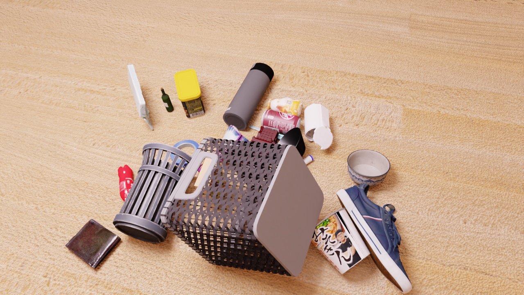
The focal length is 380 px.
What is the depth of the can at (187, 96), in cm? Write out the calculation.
Edges: (184, 70), (195, 117)
True span parallel to the image plane ≈ 16.1 cm
Span in the image = √((195 − 184)² + (117 − 70)²) = 48 px
Depth = focal length × true span / span in the image = 380 × 16.1 / 48 = 127.5 cm
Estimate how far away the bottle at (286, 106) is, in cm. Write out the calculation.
Edges: (268, 101), (301, 110)
True span parallel to the image plane ≈ 10.9 cm
Span in the image = √((301 − 268)² + (110 − 101)²) = 34 px
Depth = focal length × true span / span in the image = 380 × 10.9 / 34 = 121.8 cm
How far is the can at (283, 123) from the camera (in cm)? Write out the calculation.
Edges: (262, 117), (299, 126)
True span parallel to the image plane ≈ 12.2 cm
Span in the image = √((299 − 262)² + (126 − 117)²) = 38 px
Depth = focal length × true span / span in the image = 380 × 12.2 / 38 = 122.0 cm
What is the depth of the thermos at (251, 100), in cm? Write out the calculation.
Edges: (265, 63), (232, 125)
True span parallel to the image plane ≈ 23.0 cm
Span in the image = √((265 − 232)² + (125 − 63)²) = 70 px
Depth = focal length × true span / span in the image = 380 × 23.0 / 70 = 124.9 cm
